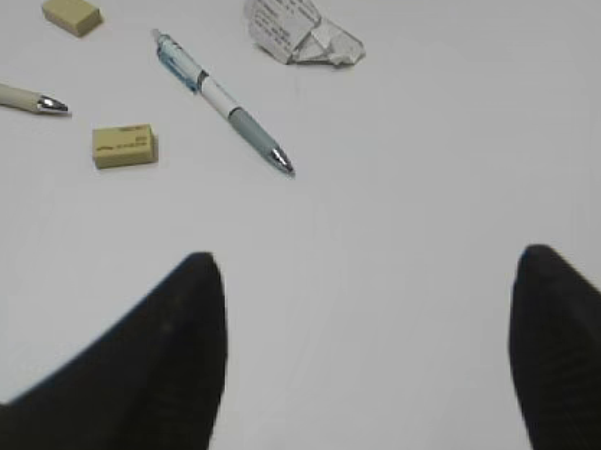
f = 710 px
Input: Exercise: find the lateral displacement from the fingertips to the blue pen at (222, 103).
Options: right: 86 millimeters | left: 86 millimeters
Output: left: 86 millimeters
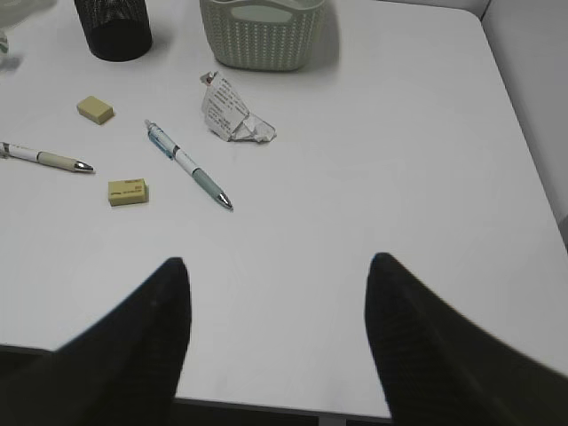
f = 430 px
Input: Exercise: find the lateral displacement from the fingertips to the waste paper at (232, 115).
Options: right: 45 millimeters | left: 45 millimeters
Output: left: 45 millimeters
